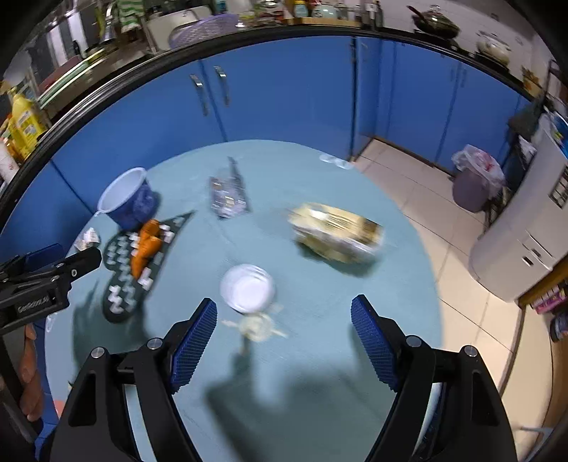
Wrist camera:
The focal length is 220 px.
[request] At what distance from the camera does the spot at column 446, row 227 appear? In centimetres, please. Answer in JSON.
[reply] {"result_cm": 86.1}
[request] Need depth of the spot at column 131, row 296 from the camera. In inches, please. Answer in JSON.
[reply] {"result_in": 7.5}
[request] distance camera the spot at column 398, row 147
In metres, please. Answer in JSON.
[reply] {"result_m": 1.214}
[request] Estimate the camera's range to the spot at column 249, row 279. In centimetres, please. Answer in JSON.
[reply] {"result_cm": 17.7}
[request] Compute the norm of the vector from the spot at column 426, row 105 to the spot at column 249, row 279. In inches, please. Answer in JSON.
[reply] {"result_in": 52.6}
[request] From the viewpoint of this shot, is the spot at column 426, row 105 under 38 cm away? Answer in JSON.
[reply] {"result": false}
